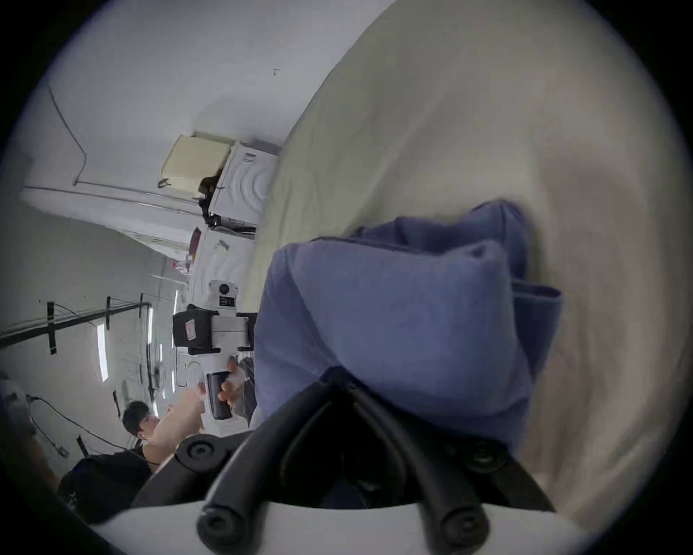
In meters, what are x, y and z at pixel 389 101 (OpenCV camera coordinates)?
(0.041, -0.169, 0.146)

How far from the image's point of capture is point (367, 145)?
0.166 m

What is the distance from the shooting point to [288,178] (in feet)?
1.603

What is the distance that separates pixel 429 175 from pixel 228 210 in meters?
1.321

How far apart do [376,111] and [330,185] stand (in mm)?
99

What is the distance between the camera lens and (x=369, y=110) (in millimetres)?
176

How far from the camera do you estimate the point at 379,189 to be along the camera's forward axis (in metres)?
0.141

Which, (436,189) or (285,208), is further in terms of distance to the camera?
(285,208)

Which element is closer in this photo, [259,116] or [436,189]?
[436,189]

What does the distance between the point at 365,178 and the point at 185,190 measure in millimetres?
1704

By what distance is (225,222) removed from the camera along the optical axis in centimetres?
114.4

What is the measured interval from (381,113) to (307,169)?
0.214 metres

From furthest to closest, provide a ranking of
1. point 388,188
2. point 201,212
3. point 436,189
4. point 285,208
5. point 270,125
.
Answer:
point 201,212, point 270,125, point 285,208, point 388,188, point 436,189

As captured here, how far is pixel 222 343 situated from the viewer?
0.196 m

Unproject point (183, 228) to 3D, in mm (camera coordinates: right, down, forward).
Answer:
(-1664, -504, 1629)

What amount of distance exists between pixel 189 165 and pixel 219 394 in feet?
5.223

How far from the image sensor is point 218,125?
1.045 meters

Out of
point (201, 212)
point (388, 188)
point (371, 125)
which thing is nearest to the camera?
point (388, 188)

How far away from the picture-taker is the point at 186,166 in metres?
1.029

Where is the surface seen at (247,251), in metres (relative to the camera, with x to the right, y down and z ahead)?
(-0.606, -0.161, 1.159)

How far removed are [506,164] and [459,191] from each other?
0.093ft

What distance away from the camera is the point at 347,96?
247mm

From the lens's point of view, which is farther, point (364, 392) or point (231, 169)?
point (231, 169)
